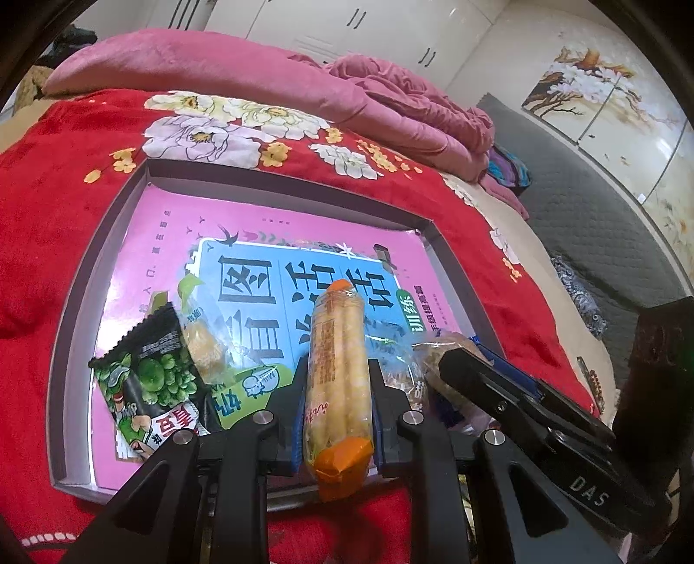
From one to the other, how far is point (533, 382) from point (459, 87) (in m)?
2.967

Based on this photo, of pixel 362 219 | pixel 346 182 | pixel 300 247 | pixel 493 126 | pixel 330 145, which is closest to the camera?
pixel 300 247

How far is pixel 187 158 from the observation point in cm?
21.2

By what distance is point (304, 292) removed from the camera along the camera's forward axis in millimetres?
186

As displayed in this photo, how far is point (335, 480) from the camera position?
0.234 ft

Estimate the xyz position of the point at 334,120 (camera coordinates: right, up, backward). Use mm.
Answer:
(-15, 378, -482)

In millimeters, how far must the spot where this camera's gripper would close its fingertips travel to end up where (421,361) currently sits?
45

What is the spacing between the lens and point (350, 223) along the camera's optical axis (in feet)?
0.856

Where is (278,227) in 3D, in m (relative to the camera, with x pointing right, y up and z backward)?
(-0.053, 0.058, -0.213)

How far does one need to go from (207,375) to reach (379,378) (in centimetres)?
7.0

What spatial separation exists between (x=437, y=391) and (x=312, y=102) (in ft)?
1.806

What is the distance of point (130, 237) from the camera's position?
13.9 centimetres

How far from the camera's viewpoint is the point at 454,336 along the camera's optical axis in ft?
0.492

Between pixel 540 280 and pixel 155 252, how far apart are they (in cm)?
76.8

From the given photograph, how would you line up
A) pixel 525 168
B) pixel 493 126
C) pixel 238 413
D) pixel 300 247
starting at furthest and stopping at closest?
pixel 525 168, pixel 493 126, pixel 300 247, pixel 238 413

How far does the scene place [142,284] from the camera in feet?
0.427

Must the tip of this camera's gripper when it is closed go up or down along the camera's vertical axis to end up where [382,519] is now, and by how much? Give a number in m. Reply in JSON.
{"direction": "down", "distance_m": 0.093}

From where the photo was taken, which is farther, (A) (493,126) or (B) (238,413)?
(A) (493,126)

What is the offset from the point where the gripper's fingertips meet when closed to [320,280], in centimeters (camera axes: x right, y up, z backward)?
(-1.5, 4.7, -6.8)

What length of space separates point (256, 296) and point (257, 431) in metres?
0.108

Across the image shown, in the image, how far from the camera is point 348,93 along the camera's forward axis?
0.478 meters

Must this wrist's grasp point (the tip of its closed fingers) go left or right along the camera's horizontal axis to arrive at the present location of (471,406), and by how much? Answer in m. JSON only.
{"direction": "right", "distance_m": 0.066}

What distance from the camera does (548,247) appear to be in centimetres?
111.9

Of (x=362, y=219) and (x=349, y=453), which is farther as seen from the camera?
(x=362, y=219)

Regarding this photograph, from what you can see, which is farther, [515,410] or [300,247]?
[300,247]

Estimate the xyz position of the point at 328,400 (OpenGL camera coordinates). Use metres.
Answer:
(-0.005, -0.036, -0.090)

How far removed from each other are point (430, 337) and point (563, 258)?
1.352 m
